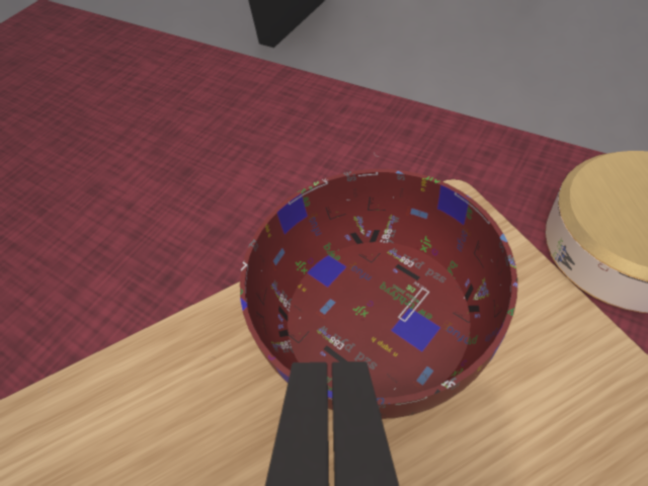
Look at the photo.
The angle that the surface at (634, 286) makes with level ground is 90 deg.
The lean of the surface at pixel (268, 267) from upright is 10 deg.
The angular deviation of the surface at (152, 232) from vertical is 90 deg.
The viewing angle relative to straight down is 37 deg.
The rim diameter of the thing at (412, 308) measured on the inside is 0.12 meters.
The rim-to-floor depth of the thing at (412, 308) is 0.05 meters.
